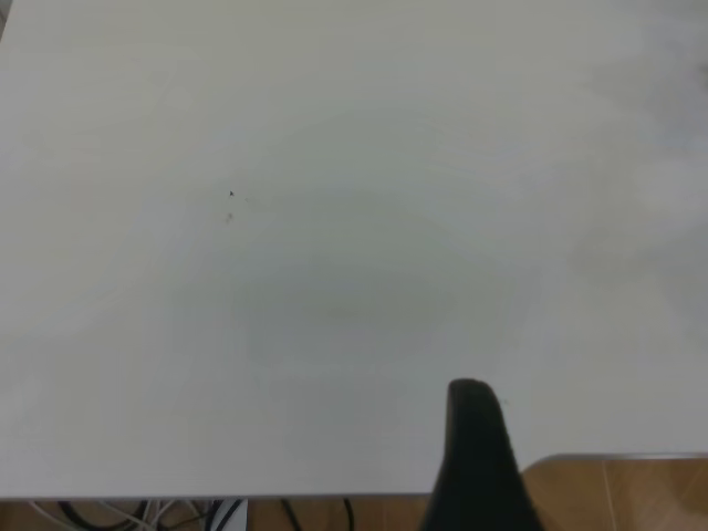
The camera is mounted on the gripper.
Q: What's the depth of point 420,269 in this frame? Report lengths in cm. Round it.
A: 53 cm.
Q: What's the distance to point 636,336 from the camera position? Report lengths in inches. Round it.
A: 20 in.
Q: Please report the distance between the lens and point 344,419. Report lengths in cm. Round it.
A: 48 cm.
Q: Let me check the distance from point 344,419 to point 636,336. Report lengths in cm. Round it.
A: 23 cm.
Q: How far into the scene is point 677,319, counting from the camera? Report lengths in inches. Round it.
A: 20 in.
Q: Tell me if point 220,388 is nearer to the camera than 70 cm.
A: Yes.
